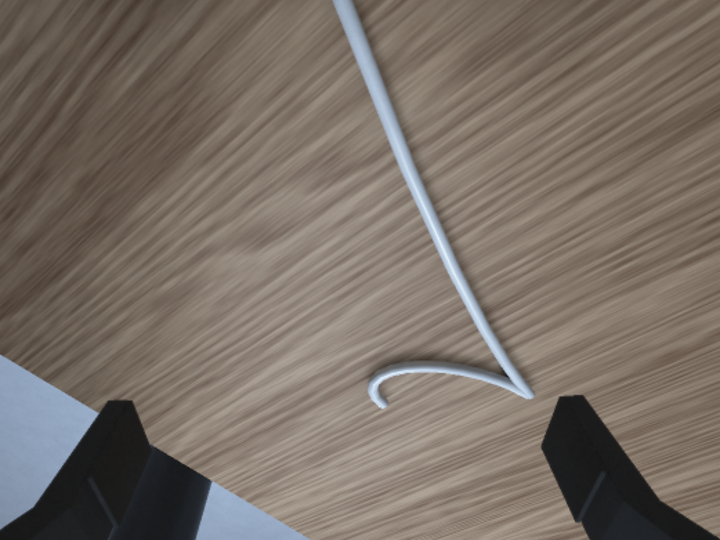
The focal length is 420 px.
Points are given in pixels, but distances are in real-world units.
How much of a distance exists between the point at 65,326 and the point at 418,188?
21.0 cm

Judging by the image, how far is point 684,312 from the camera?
0.24m

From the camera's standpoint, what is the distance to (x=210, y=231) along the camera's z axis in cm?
20.1

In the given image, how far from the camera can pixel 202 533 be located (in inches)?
67.96

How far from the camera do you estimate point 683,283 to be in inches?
8.85

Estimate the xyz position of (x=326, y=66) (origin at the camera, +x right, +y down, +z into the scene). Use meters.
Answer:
(-0.013, -0.080, 0.164)

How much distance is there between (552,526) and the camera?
36.1 cm

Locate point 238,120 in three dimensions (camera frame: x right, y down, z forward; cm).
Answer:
(-5.1, -6.3, 17.4)

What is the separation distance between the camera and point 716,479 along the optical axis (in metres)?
0.33

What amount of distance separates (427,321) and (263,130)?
0.432ft

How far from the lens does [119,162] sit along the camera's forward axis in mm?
182

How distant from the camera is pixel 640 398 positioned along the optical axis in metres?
0.27

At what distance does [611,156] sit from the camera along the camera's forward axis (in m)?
0.19

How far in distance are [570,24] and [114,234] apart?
0.708ft

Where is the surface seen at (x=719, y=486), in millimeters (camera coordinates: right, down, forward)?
(275, 167, 331)
